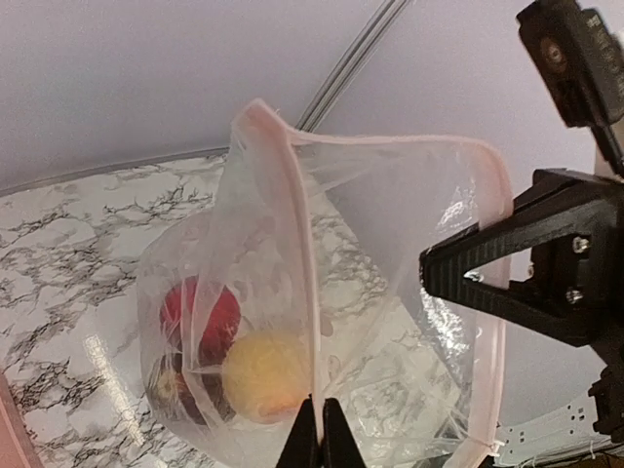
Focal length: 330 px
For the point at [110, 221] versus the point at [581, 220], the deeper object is the point at [110, 221].
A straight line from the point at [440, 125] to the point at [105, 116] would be 58.3 centimetres long.
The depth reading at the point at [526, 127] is 46.2 centimetres.
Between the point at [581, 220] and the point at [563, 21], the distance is 7.2 centimetres.
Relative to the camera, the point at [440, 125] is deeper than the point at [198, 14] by 20.4 centimetres.
